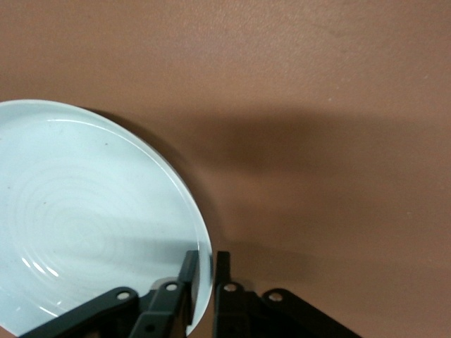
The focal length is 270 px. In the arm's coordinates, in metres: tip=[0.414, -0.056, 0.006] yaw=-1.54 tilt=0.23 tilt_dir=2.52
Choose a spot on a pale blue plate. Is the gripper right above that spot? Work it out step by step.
Pale blue plate: pixel (84, 225)
Spot straight below the gripper: (209, 269)
Gap right in the picture ≈ -0.085 m
Gap up in the picture ≈ 0.018 m
Picture right, in the arm's axes = (cos(yaw), sin(yaw)) = (cos(-1.54), sin(-1.54)) = (0.031, -1.000)
Picture up, in the arm's axes = (-sin(yaw), cos(yaw)) = (1.000, 0.031)
Move = gap right × picture right + gap up × picture up = -0.085 × (0.031, -1.000) + 0.018 × (1.000, 0.031) = (0.015, 0.086) m
New position = tip + move = (0.414, -0.056) + (0.015, 0.086) = (0.429, 0.030) m
Length of the move = √(0.015² + 0.086²) = 0.087 m
Lined up (within 0.02 m)? 0.087 ≥ 0.02, so no
